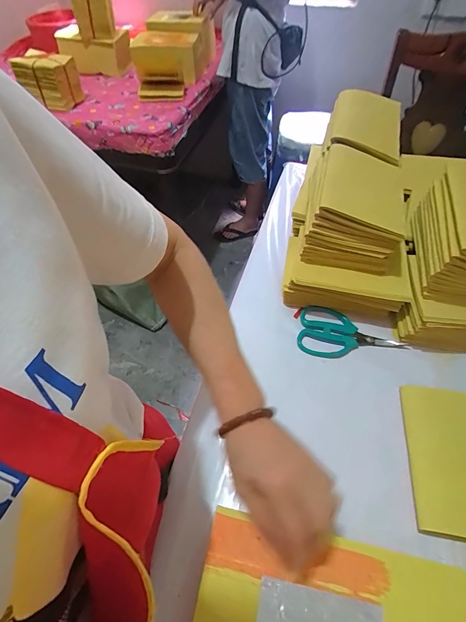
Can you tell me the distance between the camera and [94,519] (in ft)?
0.487

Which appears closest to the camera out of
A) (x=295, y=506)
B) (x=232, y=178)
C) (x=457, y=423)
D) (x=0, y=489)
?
(x=0, y=489)

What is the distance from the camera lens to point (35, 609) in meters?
0.134

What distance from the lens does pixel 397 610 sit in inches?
10.65

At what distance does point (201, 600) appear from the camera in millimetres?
276

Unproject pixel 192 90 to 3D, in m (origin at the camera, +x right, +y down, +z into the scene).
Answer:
(-0.154, -0.841, 1.232)

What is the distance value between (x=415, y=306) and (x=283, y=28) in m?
1.310

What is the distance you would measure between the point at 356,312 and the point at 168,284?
0.970 feet

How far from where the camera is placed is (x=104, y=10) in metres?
1.182

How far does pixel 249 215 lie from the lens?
80.14 inches

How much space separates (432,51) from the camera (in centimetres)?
109.7

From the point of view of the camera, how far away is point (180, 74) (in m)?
1.183

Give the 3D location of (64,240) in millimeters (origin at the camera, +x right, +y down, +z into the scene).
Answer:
(-89, -37, 170)

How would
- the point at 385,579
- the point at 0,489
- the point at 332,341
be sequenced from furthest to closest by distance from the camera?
the point at 332,341, the point at 385,579, the point at 0,489

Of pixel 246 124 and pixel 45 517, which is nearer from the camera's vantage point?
pixel 45 517

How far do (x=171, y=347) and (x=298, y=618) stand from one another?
4.211 ft

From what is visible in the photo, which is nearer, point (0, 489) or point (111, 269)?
point (0, 489)

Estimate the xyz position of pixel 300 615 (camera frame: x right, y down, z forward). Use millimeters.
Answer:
(57, 256, 271)

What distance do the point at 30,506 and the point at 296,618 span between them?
0.263m

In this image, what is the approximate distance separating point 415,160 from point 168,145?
2.557 feet

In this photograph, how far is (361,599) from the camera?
0.277 metres

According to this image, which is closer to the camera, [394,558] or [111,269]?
[111,269]

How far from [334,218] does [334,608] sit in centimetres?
39.8
